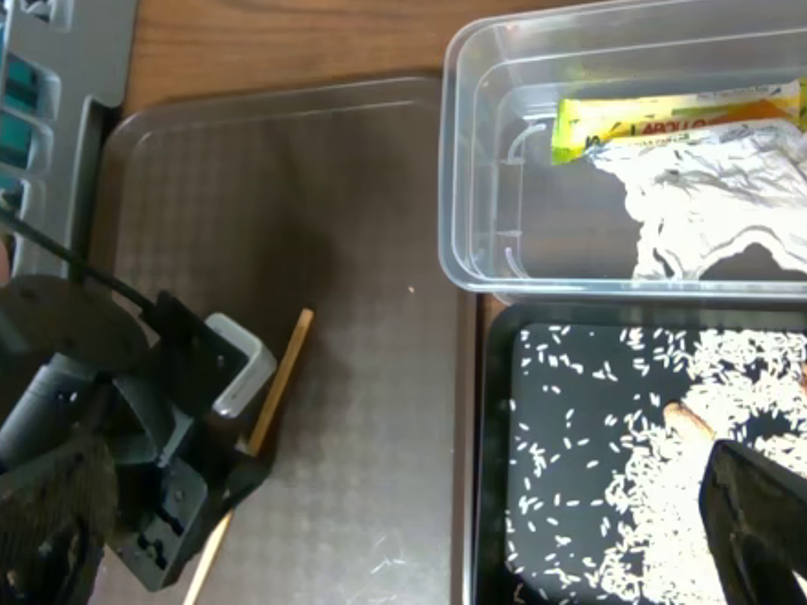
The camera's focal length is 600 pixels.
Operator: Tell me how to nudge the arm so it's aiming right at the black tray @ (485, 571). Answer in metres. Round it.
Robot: right by 0.05 m / down by 0.22 m
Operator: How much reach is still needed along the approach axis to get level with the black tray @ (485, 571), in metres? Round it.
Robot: about 0.16 m
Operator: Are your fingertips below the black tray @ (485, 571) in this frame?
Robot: no
